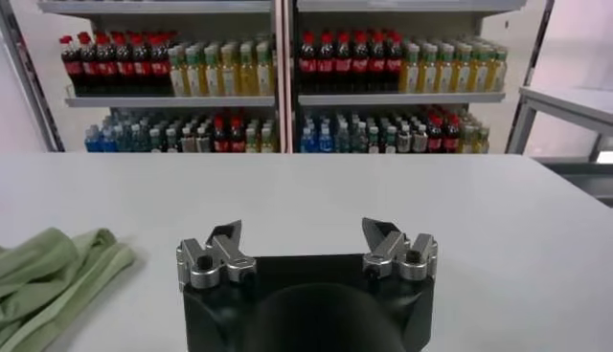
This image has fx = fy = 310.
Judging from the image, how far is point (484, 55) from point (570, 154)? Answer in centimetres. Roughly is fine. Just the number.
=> 158
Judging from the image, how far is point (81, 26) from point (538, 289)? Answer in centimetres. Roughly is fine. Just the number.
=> 217
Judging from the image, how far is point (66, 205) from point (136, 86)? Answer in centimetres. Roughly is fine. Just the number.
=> 109
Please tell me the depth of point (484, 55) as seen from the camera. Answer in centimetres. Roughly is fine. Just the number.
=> 124
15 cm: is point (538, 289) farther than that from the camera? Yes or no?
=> Yes.
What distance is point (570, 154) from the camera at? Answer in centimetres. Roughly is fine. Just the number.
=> 224
